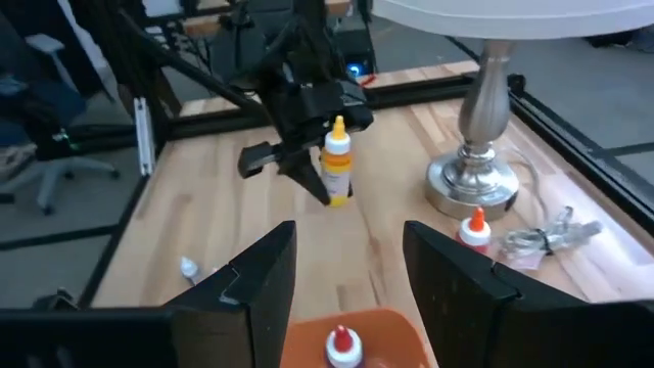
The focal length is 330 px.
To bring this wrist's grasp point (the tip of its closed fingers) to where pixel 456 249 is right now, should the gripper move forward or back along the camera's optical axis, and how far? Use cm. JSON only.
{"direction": "back", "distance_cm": 2.5}

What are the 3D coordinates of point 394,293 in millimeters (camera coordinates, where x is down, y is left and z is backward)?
(133, -83, -396)

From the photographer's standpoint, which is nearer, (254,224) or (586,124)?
(254,224)

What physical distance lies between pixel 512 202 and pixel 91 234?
199.7 centimetres

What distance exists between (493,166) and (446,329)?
44.6 centimetres

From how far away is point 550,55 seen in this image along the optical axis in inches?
108.63

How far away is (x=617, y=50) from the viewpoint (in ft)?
8.816

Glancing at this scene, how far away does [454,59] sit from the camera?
277.7 cm

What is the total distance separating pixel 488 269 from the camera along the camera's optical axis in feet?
0.242

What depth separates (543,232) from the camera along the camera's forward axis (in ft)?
1.314

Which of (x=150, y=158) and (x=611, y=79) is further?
(x=611, y=79)

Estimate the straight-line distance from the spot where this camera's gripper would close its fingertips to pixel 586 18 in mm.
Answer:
242

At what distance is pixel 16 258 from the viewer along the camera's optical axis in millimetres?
1679

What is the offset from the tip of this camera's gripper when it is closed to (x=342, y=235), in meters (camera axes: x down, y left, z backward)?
(0.057, -0.014, -0.364)

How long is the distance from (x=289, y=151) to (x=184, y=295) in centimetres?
33.6

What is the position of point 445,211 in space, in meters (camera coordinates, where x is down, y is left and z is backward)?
(0.041, -0.172, -0.477)

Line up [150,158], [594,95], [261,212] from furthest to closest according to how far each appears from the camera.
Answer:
[594,95]
[150,158]
[261,212]

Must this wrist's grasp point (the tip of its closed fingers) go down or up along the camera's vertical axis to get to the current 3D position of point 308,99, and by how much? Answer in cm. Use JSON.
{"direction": "up", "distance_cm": 10.8}

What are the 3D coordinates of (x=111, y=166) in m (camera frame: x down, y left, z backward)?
(-0.105, 1.371, -2.120)

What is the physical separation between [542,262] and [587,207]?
5.19 inches

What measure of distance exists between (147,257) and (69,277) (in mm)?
1465

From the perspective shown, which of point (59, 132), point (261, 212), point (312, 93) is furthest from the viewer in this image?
point (59, 132)

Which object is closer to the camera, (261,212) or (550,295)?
(550,295)

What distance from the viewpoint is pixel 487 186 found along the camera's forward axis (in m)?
0.459

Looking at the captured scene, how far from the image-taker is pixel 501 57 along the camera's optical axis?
359 mm

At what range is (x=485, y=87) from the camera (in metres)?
0.388

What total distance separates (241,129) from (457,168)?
0.454 metres
